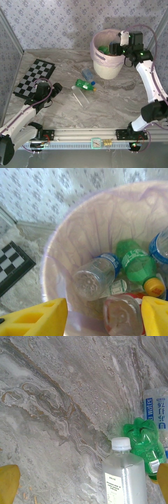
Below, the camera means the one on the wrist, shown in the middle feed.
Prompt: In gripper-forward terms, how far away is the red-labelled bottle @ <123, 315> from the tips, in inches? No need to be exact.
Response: 2 inches.

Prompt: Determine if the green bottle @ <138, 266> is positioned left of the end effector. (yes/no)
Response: No.

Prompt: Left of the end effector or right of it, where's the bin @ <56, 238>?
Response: Left.

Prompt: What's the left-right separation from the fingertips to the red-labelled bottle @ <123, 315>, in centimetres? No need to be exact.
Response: Right by 3 centimetres.

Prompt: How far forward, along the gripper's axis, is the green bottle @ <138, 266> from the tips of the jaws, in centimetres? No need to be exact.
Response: 15 centimetres.

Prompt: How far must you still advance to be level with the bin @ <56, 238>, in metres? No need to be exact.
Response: 0.12 metres.

